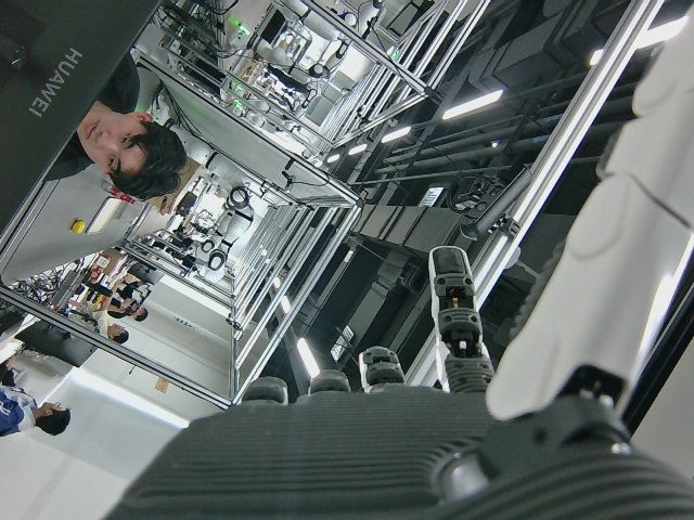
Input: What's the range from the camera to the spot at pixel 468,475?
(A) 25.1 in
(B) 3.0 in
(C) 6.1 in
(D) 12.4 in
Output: B
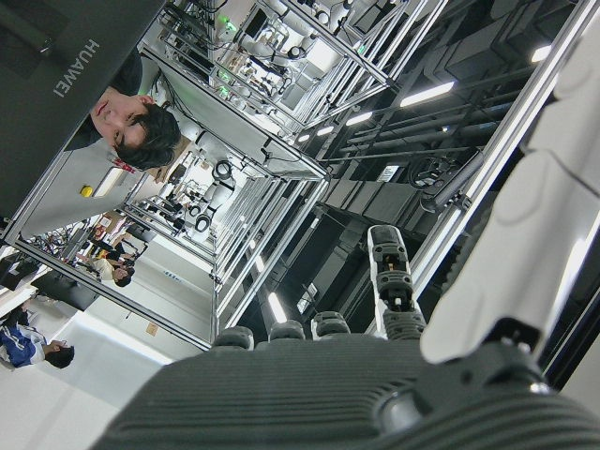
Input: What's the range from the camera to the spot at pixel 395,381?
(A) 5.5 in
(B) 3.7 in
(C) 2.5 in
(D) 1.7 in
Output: B
